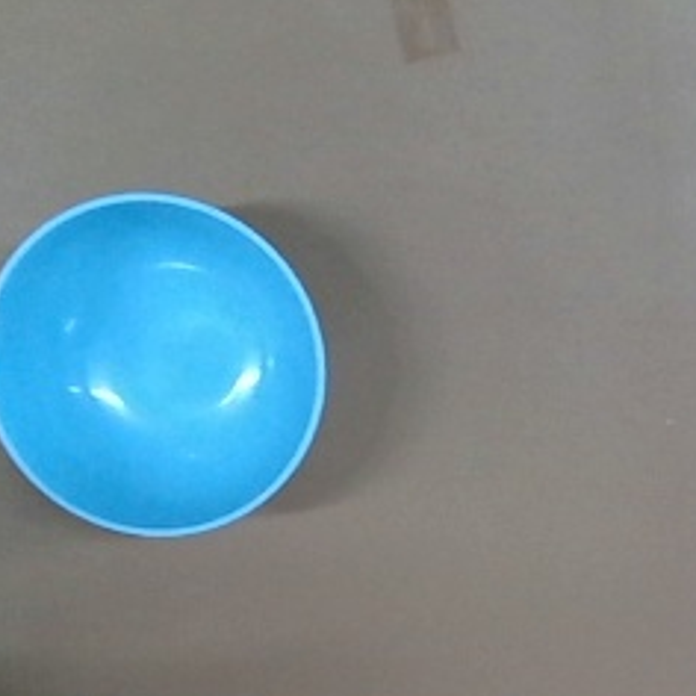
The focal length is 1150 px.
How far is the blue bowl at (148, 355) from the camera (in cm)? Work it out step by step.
Physical size ≈ 13.5 cm
Edges: (151, 193), (151, 535)
Size in the image = 535 - 193 = 342 px
Depth = focal length * physical size / size in the image = 1150 * 13.5 / 342 = 45.4 cm
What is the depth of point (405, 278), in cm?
49.9
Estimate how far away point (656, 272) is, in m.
0.503
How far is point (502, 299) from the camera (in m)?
0.502
